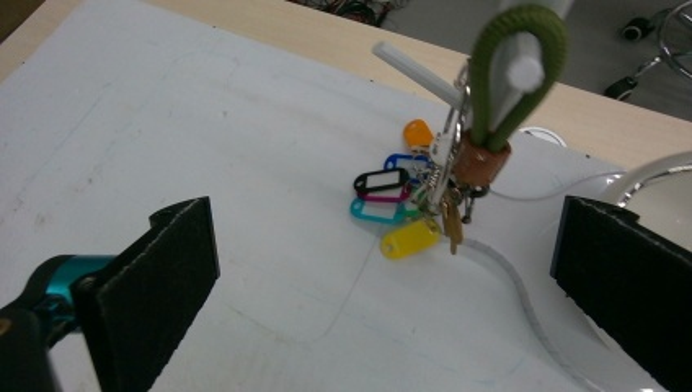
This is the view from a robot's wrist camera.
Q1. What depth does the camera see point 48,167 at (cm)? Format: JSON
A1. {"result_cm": 35.5}

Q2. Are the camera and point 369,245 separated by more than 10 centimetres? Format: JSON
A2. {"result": true}

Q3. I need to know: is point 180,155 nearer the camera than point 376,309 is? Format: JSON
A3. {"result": false}

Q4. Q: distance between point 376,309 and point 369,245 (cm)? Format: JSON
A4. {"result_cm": 4.9}

